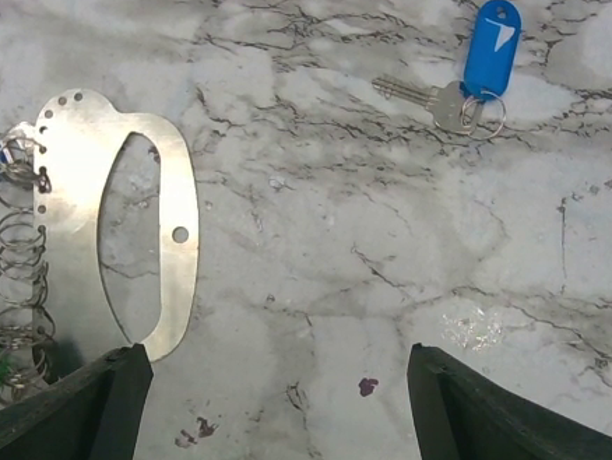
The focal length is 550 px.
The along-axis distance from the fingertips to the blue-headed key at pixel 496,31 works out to 17.4 cm.
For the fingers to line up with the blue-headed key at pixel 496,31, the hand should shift 10.1 cm right.
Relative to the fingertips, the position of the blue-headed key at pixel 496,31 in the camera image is higher.
